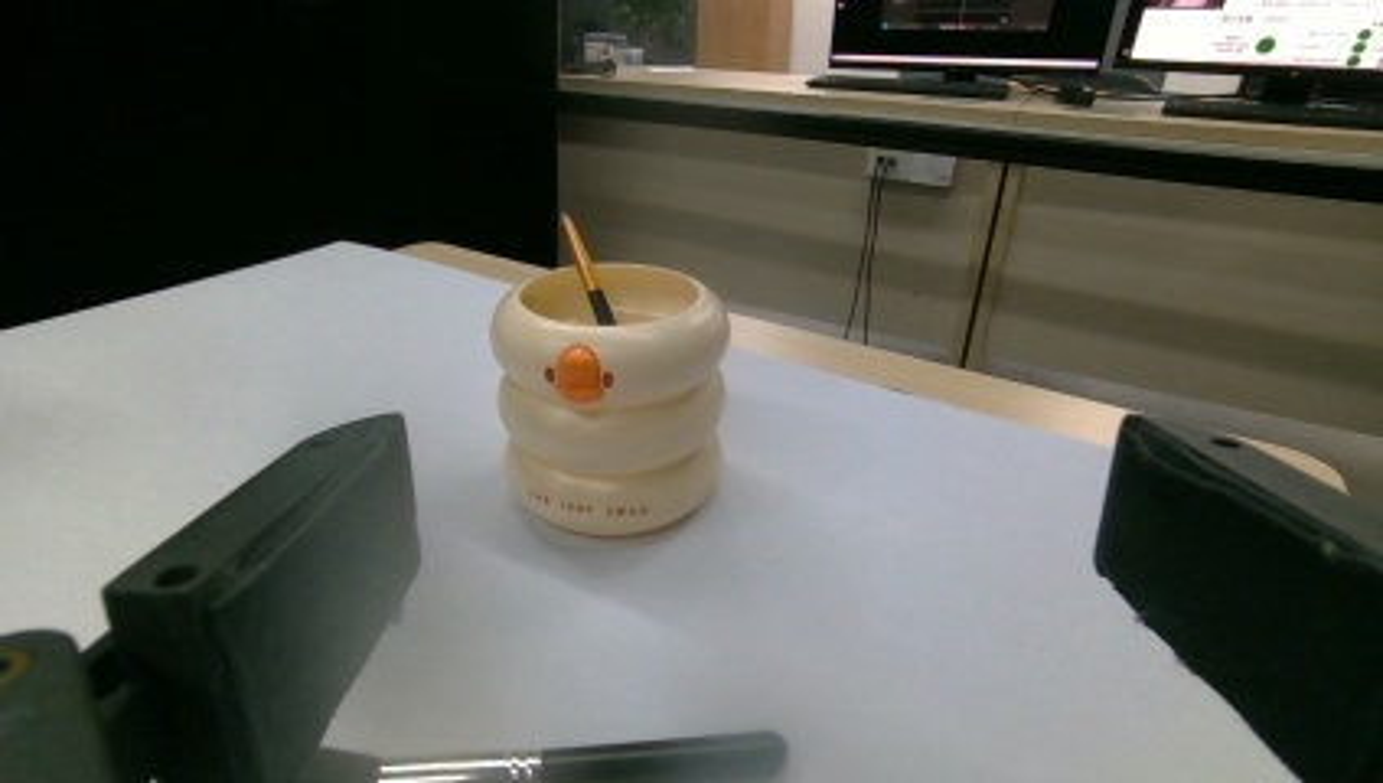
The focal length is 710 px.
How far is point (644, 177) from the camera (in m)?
1.734
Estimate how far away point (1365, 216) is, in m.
1.156
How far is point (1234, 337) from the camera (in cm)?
130.2
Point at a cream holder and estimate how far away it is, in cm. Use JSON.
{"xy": [611, 389], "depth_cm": 27.0}
